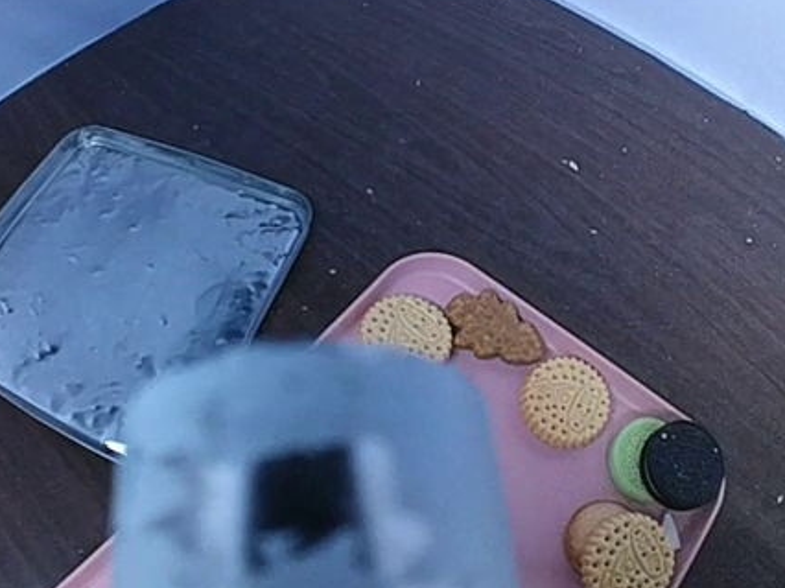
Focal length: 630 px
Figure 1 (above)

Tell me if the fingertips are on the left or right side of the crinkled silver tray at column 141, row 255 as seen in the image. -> right
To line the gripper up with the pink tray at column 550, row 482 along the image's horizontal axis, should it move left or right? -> right
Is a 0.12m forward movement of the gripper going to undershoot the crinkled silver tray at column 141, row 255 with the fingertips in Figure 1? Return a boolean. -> true
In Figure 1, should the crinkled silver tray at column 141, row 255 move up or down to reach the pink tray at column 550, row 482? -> down
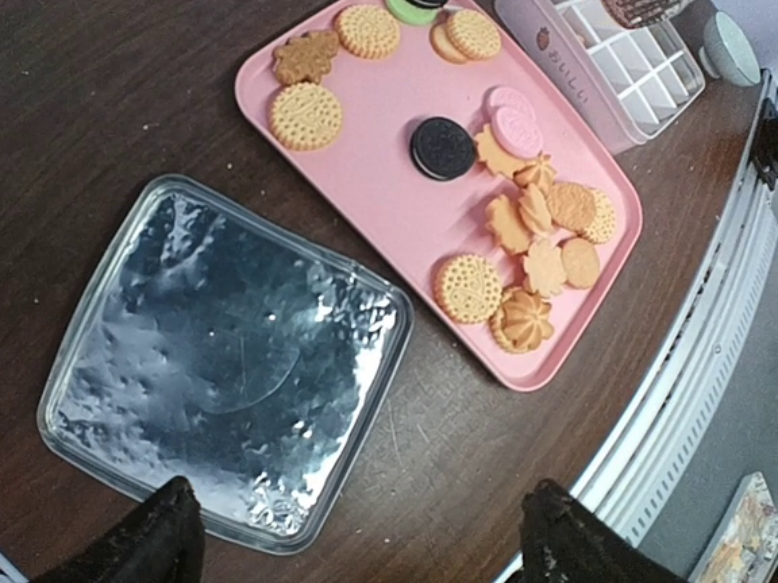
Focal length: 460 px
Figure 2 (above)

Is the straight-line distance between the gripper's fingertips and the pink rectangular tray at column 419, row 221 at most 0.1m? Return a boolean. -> false
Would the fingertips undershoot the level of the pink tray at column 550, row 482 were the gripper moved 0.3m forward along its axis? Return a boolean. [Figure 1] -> false
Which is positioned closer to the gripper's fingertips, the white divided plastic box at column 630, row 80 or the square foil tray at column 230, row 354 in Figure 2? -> the square foil tray
